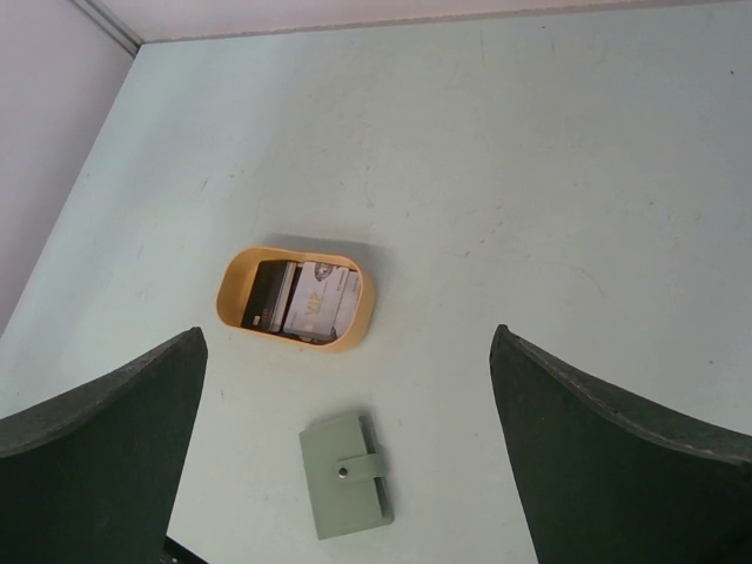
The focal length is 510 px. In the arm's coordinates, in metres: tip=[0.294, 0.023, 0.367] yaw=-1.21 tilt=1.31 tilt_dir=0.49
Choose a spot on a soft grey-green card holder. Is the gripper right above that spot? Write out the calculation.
Soft grey-green card holder: pixel (342, 461)
Spot straight below the gripper: (518, 440)
Error right in the picture ≈ -0.165 m
Error up in the picture ≈ -0.015 m
Picture right, in the arm's axes = (cos(yaw), sin(yaw)) = (cos(-1.21), sin(-1.21)) = (0.353, -0.936)
Picture up, in the arm's axes = (-sin(yaw), cos(yaw)) = (0.936, 0.353)
Move = error right × picture right + error up × picture up = -0.165 × (0.353, -0.936) + (-0.015) × (0.936, 0.353) = (-0.072, 0.149) m
Target = tip + move = (0.294, 0.023) + (-0.072, 0.149) = (0.222, 0.172) m
Length of the move = √((-0.072)² + 0.149²) = 0.165 m
Lined up (within 0.02 m)? 0.165 ≥ 0.02, so no
